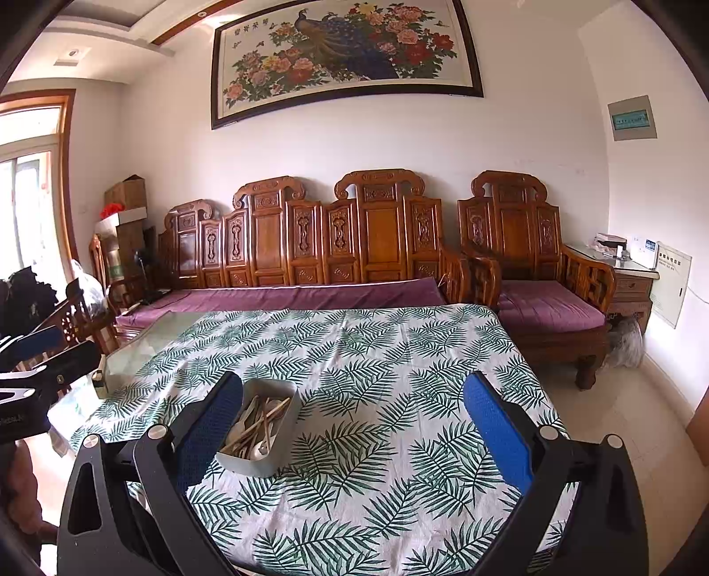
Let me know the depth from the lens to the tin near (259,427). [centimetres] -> The tin near (259,427) sits about 46.6 cm away.
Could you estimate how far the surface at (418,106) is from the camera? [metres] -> 1.293 m, roughly.
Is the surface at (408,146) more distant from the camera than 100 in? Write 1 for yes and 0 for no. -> 0
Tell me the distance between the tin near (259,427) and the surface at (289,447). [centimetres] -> Straight line: 7.8 cm.
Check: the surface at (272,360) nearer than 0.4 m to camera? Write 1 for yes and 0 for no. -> 0
